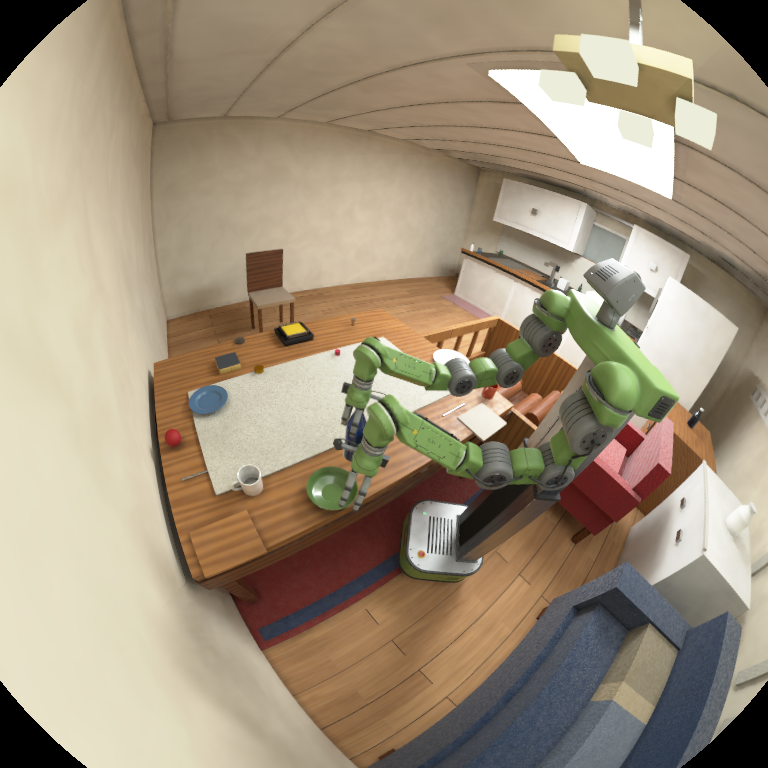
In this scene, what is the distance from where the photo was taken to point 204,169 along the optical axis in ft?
7.87

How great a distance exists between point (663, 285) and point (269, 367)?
15.750 feet

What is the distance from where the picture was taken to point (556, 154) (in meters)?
2.05

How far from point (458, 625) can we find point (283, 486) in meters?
1.30

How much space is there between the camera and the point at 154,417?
4.181ft

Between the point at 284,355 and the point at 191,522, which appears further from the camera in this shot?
the point at 284,355

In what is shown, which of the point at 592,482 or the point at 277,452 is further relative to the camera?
the point at 592,482

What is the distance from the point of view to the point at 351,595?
4.327 feet

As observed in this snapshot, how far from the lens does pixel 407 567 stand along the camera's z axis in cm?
136.2

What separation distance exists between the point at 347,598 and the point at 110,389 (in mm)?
1503

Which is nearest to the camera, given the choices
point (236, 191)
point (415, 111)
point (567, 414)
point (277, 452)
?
point (567, 414)

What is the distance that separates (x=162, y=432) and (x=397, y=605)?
152.7 cm

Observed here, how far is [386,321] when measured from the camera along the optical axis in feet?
7.31

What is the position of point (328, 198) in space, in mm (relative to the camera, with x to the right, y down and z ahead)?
(-824, -2753, 3688)

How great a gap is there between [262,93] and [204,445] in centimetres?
293.8

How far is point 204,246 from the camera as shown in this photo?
3.03m

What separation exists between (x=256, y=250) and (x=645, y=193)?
4894 mm

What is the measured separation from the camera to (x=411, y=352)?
192.3cm

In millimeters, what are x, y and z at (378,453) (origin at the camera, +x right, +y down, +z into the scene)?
(-12, 156, 646)

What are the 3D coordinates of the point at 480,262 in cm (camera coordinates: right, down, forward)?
(169.6, -213.5, 464.8)

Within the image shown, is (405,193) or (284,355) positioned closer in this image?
(284,355)

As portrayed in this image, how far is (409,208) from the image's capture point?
4.63 metres

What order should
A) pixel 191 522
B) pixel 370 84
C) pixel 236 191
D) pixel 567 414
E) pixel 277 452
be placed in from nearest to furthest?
1. pixel 567 414
2. pixel 191 522
3. pixel 277 452
4. pixel 370 84
5. pixel 236 191
